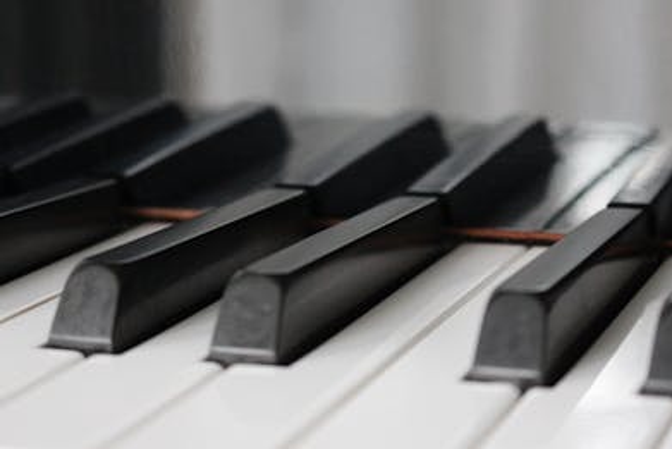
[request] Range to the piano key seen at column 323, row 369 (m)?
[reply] ~0.464 meters
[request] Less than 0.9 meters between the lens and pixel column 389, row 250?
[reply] yes
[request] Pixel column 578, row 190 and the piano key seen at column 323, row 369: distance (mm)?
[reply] ~132 millimeters
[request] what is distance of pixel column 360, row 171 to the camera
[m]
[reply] ~0.587 meters
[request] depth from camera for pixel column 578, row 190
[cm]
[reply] ~58.0 centimeters
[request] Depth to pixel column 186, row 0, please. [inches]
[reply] ~26.4 inches
